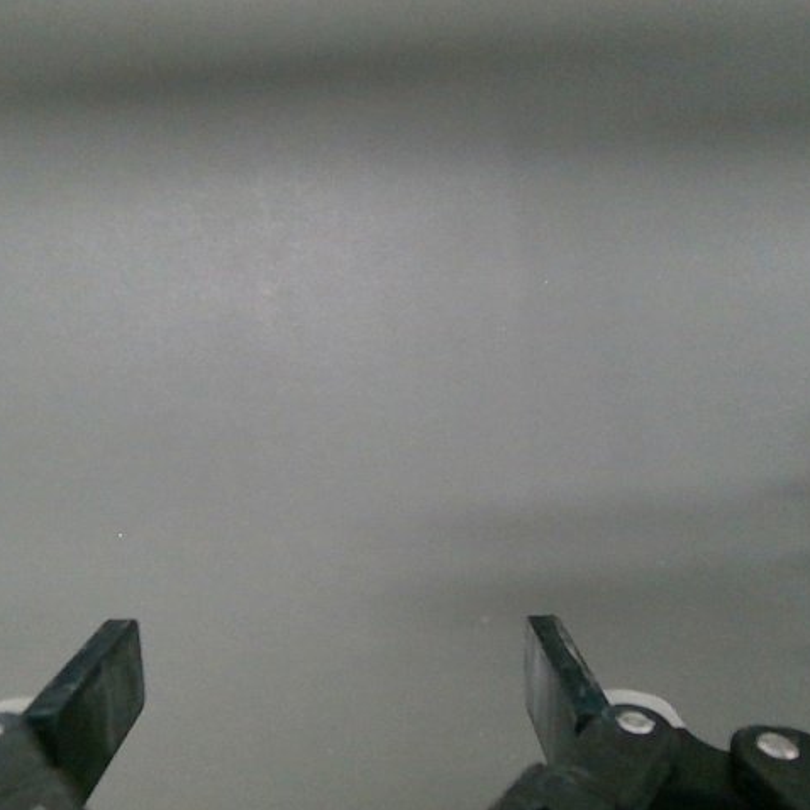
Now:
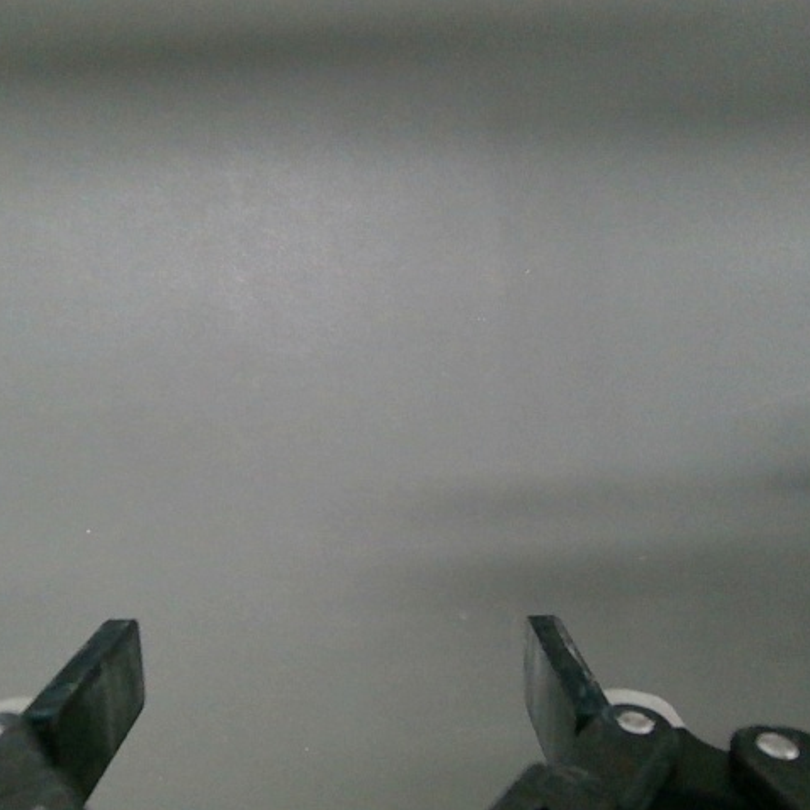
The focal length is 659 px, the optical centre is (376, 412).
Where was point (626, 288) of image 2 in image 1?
[642, 298]
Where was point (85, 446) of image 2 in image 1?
[118, 453]
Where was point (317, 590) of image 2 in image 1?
[342, 593]
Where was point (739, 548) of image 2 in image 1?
[757, 552]
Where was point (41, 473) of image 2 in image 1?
[76, 479]
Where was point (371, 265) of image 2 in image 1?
[394, 277]
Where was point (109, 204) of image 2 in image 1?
[142, 220]
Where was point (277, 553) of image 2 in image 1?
[302, 556]
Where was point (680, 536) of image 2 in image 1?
[698, 540]
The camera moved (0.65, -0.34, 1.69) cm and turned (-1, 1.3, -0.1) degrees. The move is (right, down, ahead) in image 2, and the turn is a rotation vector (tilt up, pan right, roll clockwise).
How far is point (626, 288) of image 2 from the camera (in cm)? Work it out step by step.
Match in image 1: (642, 298)
Lens distortion: small
Corrected for the turn = (642, 298) rotated by (1, -1.3, 0.1) degrees = (626, 288)
Parallax in x = 626 - 626 = 0 px, too small to triangulate
Depth by eye: about 52.5 cm
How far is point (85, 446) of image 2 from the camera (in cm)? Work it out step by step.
Match in image 1: (118, 453)
Lens distortion: small
Corrected for the turn = (118, 453) rotated by (1, -1.3, 0.1) degrees = (101, 441)
Parallax in x = 101 - 85 = 16 px
Pixels from centre = 101 - 376 = -275 px
Depth = (focal length * move right - pixels from centre * move ahead) / parallax = (659 * 0.65 - (-275) * 1.69) / 16 = (428.35 - (-464.75)) / 16 = 893.1 / 16 = 55.8 cm
